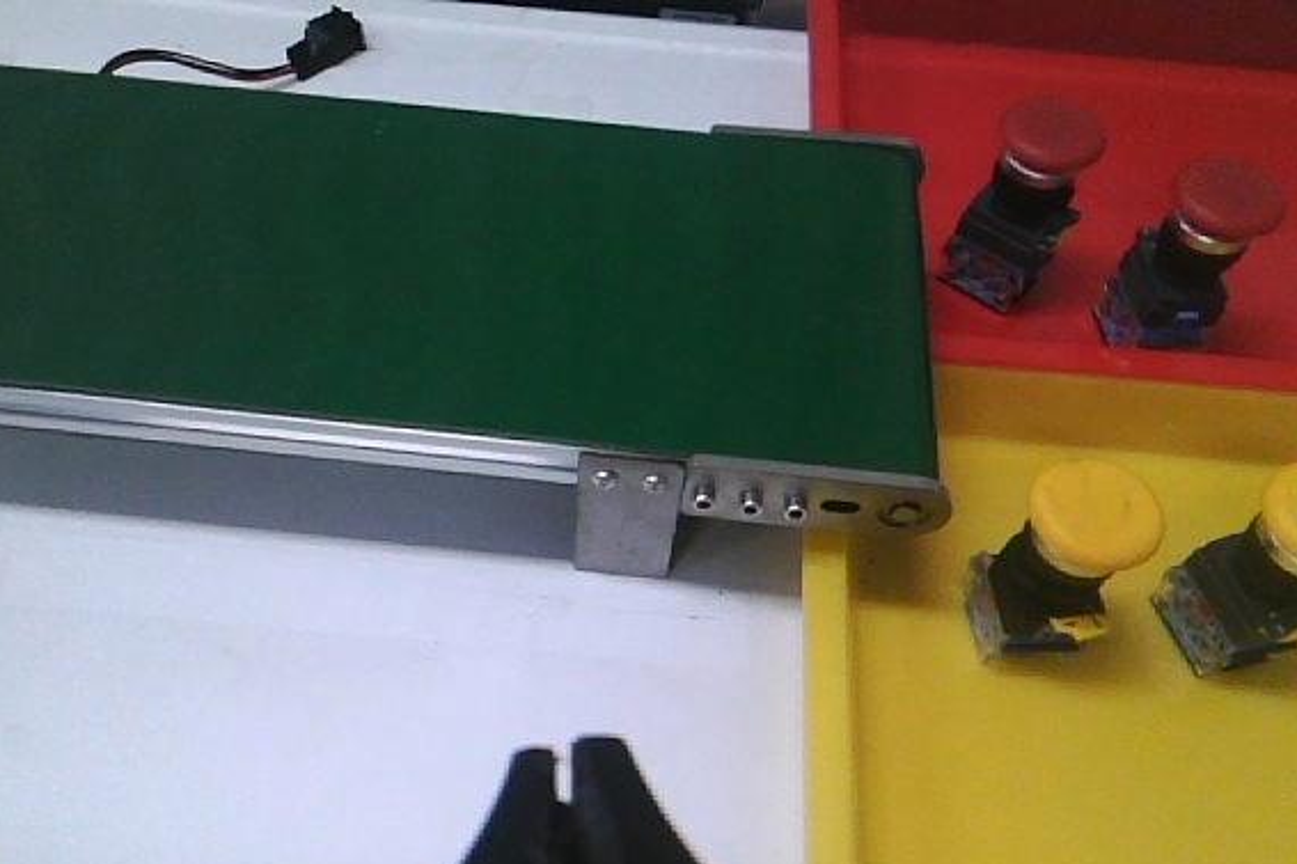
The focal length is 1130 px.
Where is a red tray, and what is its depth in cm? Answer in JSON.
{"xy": [1185, 81], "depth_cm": 54.9}
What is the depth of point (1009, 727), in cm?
37.0
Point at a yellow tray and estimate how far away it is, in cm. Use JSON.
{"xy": [1057, 837], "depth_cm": 35.2}
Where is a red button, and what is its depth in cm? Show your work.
Position in the image: (1052, 136)
Edges: (1002, 119), (1102, 152)
Size in pixels = sqrt((1102 - 1002)**2 + (152 - 119)**2) = 105 px
Real size ~ 3.7 cm
Depth = focal length * real size / size in pixels = 1130 * 3.7 / 105 = 39.8 cm
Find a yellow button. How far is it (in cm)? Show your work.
Position in the image: (1094, 514)
Edges: (1033, 531), (1156, 501)
Size in pixels = sqrt((1156 - 1033)**2 + (531 - 501)**2) = 127 px
Real size ~ 3.6 cm
Depth = focal length * real size / size in pixels = 1130 * 3.6 / 127 = 32.0 cm
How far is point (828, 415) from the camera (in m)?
0.354
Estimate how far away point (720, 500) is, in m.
0.352
